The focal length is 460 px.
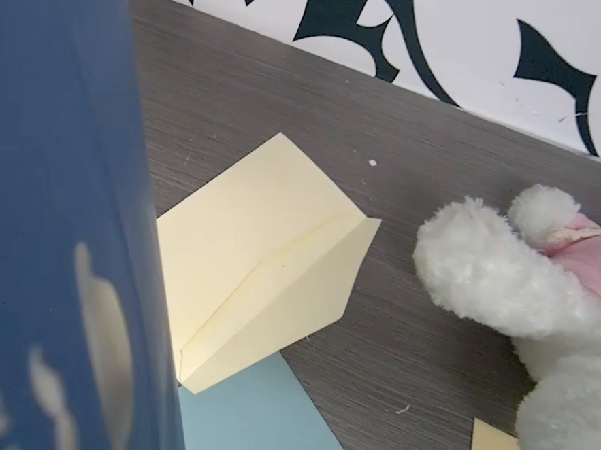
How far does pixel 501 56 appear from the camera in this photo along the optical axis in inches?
20.87

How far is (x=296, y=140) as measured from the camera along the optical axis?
1.508 feet

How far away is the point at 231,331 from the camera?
0.349 meters

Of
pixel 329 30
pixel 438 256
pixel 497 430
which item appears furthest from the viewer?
pixel 329 30

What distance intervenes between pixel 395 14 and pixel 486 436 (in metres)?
0.367

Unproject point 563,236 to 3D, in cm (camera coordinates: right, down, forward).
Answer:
(19.3, 0.9, 42.7)

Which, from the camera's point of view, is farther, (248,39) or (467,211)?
(248,39)

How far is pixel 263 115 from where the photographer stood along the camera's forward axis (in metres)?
0.462

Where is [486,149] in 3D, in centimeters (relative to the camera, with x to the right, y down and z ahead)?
(17.6, -7.0, 53.3)

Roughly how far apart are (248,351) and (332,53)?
34.9 centimetres

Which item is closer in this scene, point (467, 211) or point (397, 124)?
point (467, 211)

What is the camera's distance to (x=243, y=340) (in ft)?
1.136

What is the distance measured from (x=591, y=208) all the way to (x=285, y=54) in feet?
1.075

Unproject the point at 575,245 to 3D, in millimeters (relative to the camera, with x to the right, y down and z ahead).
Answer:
(198, 15, 421)

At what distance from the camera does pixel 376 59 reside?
0.548 m

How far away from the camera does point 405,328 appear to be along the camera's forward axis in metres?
0.403

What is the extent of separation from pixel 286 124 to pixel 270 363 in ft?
0.729

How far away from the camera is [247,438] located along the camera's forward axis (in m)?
0.321

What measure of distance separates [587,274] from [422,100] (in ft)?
0.750

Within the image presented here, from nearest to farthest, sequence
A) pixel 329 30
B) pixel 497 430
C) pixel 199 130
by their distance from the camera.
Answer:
pixel 497 430 → pixel 199 130 → pixel 329 30

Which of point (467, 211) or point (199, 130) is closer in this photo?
point (467, 211)

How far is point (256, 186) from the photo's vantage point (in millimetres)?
418

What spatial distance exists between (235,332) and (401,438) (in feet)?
0.450
